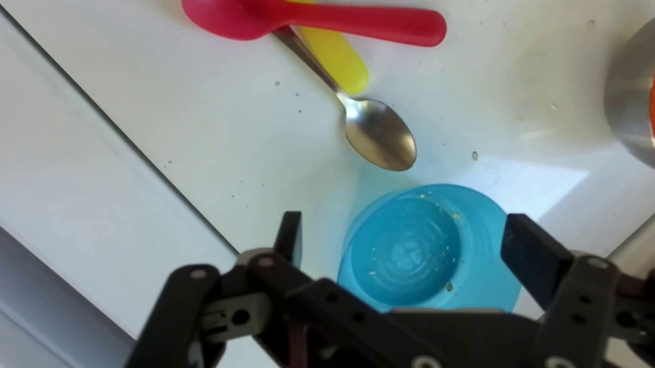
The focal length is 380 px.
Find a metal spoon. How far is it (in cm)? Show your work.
Pixel: (378, 134)
Edges: (274, 30), (410, 166)
Span in the image = √((410 - 274)² + (166 - 30)²) = 192 px
True span ≈ 11.6 cm
Depth = focal length × true span / span in the image = 380 × 11.6 / 192 = 23.0 cm
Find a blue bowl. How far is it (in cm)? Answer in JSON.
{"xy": [421, 261], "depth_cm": 27.1}
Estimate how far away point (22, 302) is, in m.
0.244
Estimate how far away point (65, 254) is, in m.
0.228
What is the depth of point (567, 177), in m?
0.288
